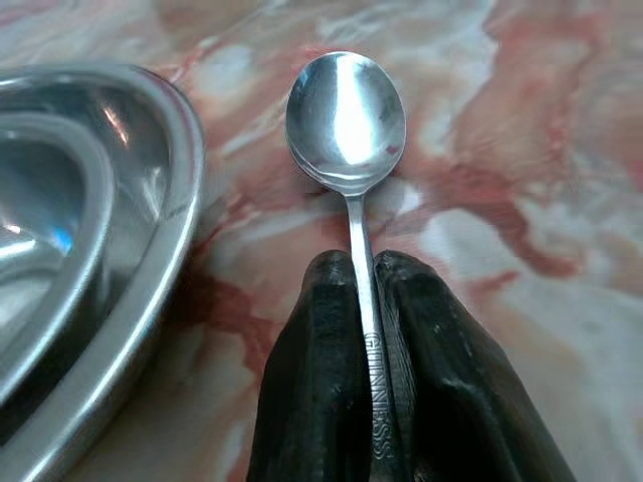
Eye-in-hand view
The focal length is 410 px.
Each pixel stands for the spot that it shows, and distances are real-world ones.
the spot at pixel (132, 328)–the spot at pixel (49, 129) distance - 8.7 cm
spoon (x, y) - (347, 115)
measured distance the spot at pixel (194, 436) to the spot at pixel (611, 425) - 9.2 cm
